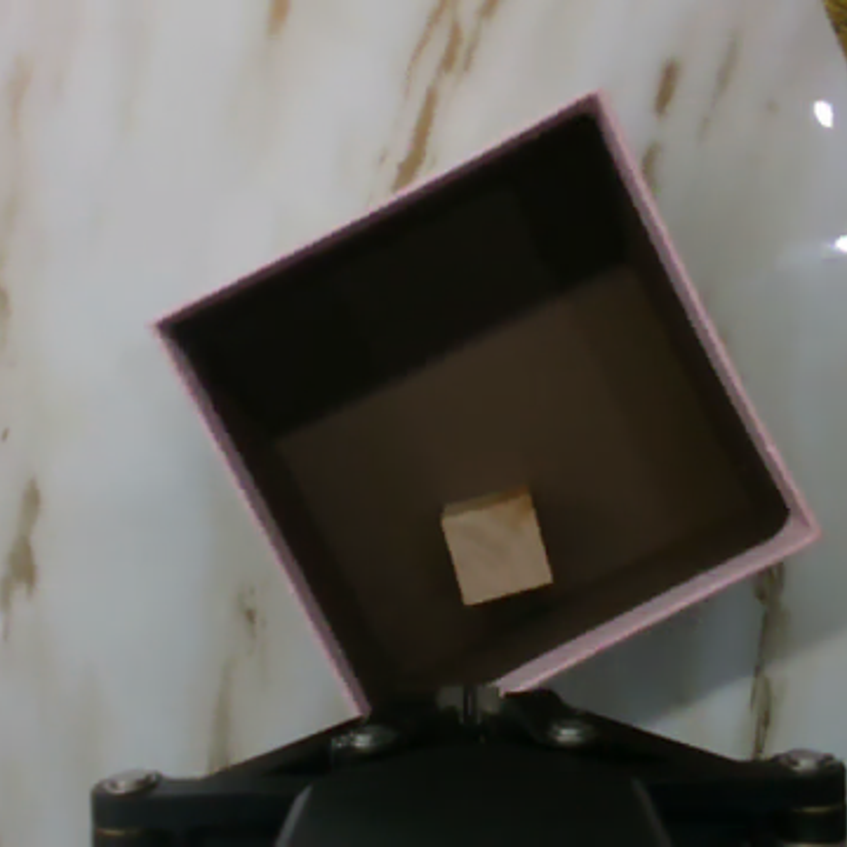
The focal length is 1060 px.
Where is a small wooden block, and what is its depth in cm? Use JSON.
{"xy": [490, 525], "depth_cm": 34.4}
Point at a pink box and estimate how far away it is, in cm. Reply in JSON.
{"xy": [469, 354], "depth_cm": 37.1}
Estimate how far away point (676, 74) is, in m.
0.37
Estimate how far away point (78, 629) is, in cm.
37.6
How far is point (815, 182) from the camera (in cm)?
37.1
